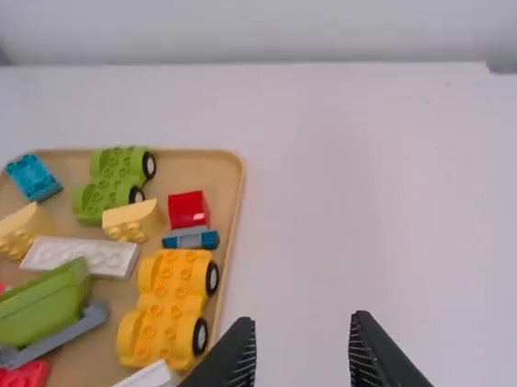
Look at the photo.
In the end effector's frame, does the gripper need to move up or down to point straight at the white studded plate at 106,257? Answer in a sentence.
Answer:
To aim directly at the white studded plate at 106,257, the end effector must shift, in its own frame, down.
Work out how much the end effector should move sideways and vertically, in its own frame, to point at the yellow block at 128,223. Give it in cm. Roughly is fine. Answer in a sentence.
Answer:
The alignment correction needed for the yellow block at 128,223 in the end effector's frame is 15 cm left and 8 cm down.
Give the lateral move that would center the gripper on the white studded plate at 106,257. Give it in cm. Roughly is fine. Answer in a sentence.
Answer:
For the fingers to line up with the white studded plate at 106,257, the hand should shift 17 cm left.
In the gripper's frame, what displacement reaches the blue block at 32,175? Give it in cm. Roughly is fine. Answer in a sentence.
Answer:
Measured from the fingertips in the end effector's frame, the blue block at 32,175 lies 28 cm left, 7 cm down and 28 cm forward.
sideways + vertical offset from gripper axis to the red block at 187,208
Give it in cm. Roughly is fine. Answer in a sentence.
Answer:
Aligning the claw with the red block at 187,208 in the gripper's frame takes 11 cm left and 8 cm down.
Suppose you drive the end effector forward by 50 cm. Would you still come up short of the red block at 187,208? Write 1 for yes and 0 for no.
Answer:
0
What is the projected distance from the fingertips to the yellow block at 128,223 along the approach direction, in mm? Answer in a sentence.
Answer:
The axial distance from the jaws to the yellow block at 128,223 is 206 mm.
